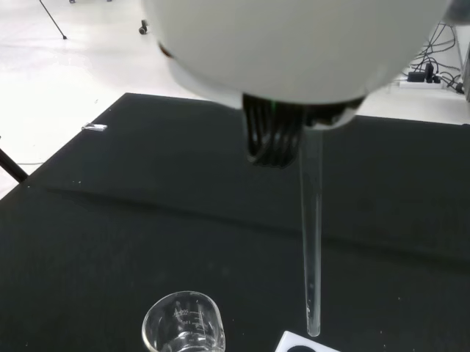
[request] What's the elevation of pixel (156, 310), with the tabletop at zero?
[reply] ~96 millimeters.
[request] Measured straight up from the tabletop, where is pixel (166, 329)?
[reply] ~66 millimeters.
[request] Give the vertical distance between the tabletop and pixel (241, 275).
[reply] ~0 millimeters.
